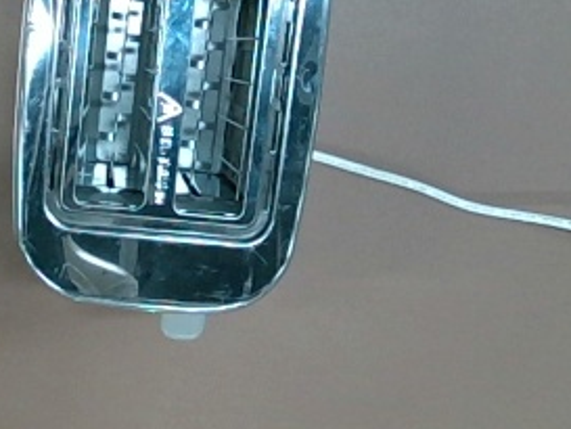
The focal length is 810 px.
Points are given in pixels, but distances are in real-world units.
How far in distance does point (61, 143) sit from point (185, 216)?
75 millimetres

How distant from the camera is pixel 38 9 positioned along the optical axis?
0.388 metres

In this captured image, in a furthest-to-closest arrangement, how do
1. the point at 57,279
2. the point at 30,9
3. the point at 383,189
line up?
the point at 383,189 → the point at 57,279 → the point at 30,9

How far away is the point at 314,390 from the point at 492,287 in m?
0.157

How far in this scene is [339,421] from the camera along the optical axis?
2.151ft

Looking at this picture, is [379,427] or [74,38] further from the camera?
[379,427]

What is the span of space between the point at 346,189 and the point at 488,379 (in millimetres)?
192

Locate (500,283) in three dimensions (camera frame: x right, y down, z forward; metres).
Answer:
(0.161, 0.052, 0.658)

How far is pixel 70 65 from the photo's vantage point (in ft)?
1.295

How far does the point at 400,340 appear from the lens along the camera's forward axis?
651mm

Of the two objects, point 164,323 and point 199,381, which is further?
point 199,381

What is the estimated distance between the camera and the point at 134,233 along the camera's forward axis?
413 mm

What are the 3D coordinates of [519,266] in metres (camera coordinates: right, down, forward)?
(0.175, 0.039, 0.659)

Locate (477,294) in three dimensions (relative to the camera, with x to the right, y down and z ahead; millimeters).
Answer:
(143, 60, 656)

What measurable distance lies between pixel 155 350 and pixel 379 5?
11.97 inches

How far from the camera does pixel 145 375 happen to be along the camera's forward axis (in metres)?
0.616

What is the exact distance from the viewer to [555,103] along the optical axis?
0.638 meters

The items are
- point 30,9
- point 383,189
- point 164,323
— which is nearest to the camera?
point 30,9

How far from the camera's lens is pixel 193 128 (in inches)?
18.36

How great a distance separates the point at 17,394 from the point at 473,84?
0.412 metres

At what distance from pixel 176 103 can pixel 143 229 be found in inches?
2.64

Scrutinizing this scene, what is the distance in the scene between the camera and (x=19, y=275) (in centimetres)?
58.1

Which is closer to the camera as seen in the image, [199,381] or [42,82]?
[42,82]
